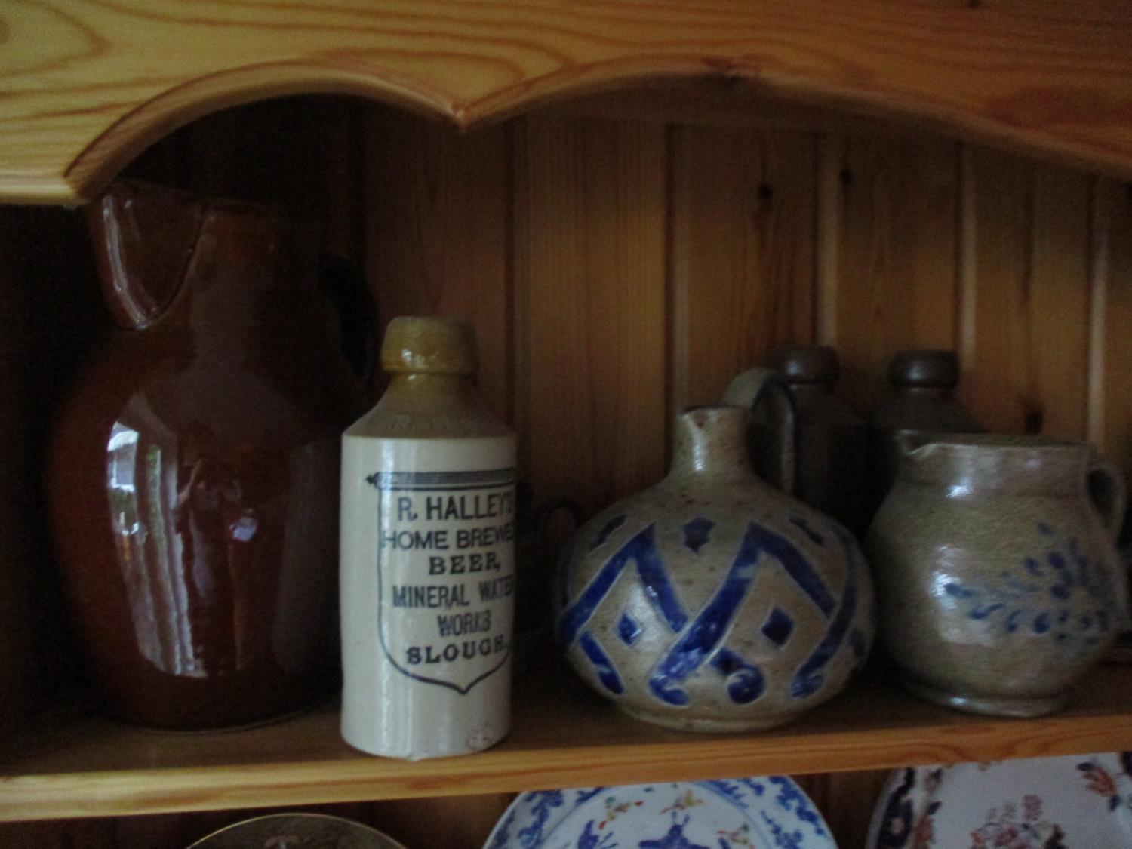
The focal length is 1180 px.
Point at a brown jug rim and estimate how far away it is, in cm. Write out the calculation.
Pixel: (210, 199)
Edges: (110, 183), (312, 217)
Size in pixels = √((312 - 110)² + (217 - 183)²) = 205 px
True size ≈ 9.8 cm
Depth = focal length × true size / size in pixels = 1180 × 9.8 / 205 = 56.4 cm
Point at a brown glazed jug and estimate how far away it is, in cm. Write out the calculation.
Pixel: (201, 462)
Edges: (201, 724), (206, 199)
Size in pixels = √((206 - 201)² + (724 - 199)²) = 525 px
True size ≈ 24.8 cm
Depth = focal length × true size / size in pixels = 1180 × 24.8 / 525 = 55.7 cm
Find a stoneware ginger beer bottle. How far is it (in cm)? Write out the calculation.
Pixel: (426, 552)
Edges: (422, 756), (432, 318)
Size in pixels = √((432 - 422)² + (756 - 318)²) = 438 px
True size ≈ 20.0 cm
Depth = focal length × true size / size in pixels = 1180 × 20.0 / 438 = 53.9 cm
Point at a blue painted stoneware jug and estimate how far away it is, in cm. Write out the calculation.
Pixel: (715, 586)
Edges: (685, 726), (763, 369)
Size in pixels = √((763 - 685)² + (726 - 369)²) = 365 px
True size ≈ 17.4 cm
Depth = focal length × true size / size in pixels = 1180 × 17.4 / 365 = 56.3 cm
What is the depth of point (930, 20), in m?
0.55
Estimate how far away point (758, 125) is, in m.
0.76
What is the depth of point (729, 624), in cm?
54.6
